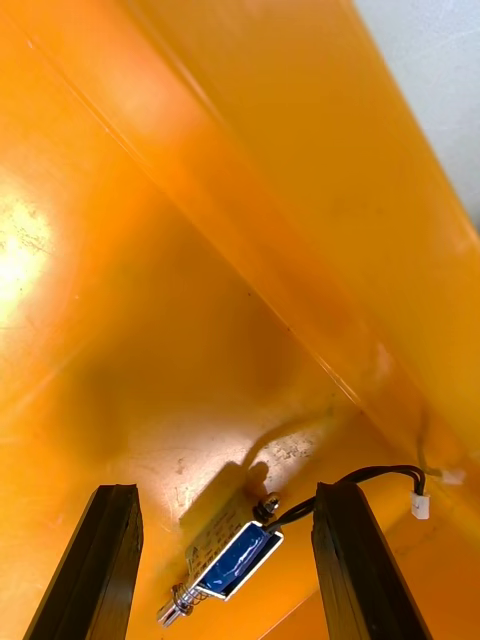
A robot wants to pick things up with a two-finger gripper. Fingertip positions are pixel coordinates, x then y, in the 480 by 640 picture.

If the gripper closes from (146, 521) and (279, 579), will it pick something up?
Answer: Yes

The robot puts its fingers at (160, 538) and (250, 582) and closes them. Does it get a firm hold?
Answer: Yes

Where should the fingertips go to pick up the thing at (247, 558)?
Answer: [[173, 530], [262, 569]]

